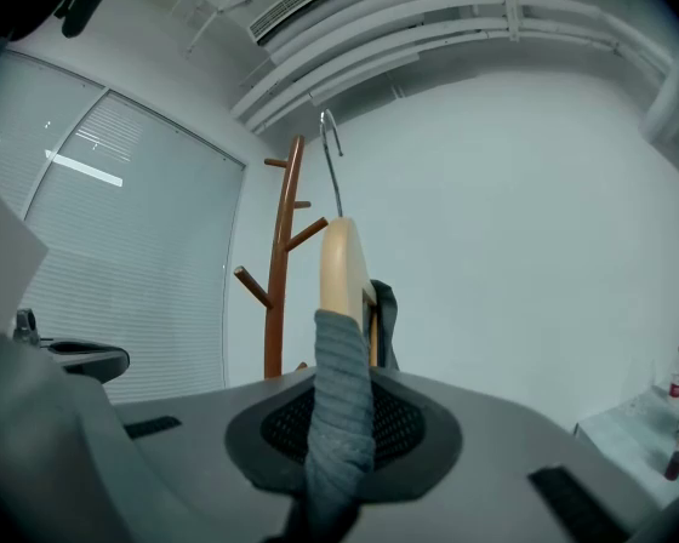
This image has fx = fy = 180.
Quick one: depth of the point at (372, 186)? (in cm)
It's about 79.7 cm away.
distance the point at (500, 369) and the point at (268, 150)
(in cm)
It comes to 180.6 cm.
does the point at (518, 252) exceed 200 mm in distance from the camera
yes
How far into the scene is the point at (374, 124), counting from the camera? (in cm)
The camera is 85.9 cm from the point at (374, 124).
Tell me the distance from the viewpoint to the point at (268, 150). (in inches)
The camera is 47.9 in from the point at (268, 150).
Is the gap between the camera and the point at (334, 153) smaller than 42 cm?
no
